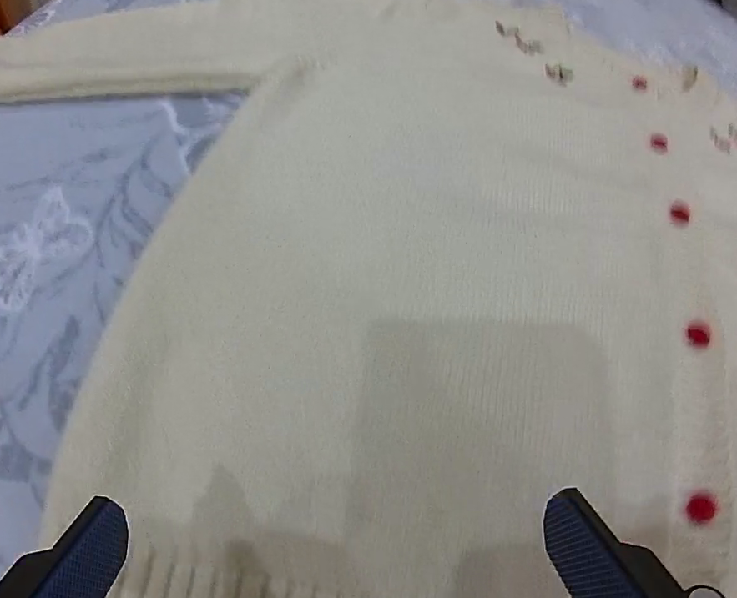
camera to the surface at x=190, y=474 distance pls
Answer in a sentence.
Measured from the camera, the surface at x=190, y=474 is 16.2 cm away.
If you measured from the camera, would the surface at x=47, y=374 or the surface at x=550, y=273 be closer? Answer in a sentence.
The nearer to the camera, of the surface at x=47, y=374 and the surface at x=550, y=273, is the surface at x=47, y=374.
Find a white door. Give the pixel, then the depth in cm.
This image doesn't seem to have a white door in it.
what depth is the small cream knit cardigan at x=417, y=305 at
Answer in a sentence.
The z-distance from the camera to the small cream knit cardigan at x=417, y=305 is 21.2 cm.
